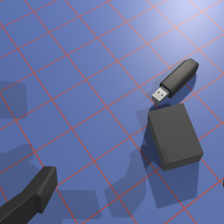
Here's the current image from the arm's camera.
Relative to the camera, is the spot at (174, 202) nearer than the spot at (33, 41)?
Answer: yes
i need the depth for the block at (174, 137)
Tell me briefly.
Answer: The distance from the camera to the block at (174, 137) is 0.206 m.
More than 0.5 m between the camera and the plug at (175, 80)?
Answer: no
The spot at (218, 189) and the spot at (87, 125): how much farther off is the second one? Tell me briefly.
Answer: Relative to the spot at (218, 189), the spot at (87, 125) is further back by 0.032 m.
Camera distance of the spot at (196, 146)? Tell me briefly.
Answer: The range from the camera to the spot at (196, 146) is 0.201 m.
Camera distance of the spot at (25, 178)? Tell me briefly.
Answer: The range from the camera to the spot at (25, 178) is 0.220 m.
From where this photo was taken, how far away is the spot at (51, 163)? Tell me briefly.
Answer: The camera sees the spot at (51, 163) at a depth of 0.224 m.
